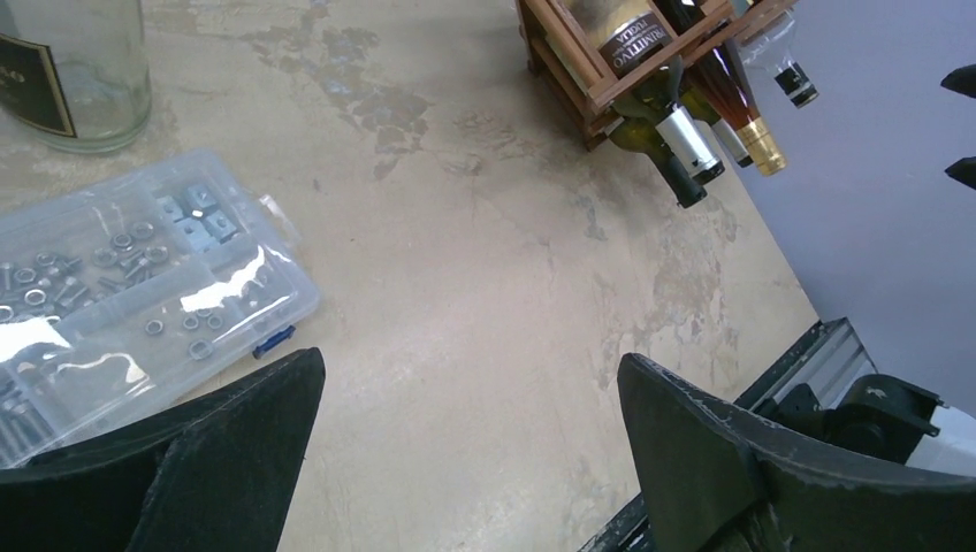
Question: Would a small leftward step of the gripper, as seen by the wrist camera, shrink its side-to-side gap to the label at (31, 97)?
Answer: yes

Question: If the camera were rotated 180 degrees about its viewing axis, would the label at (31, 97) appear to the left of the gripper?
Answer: no

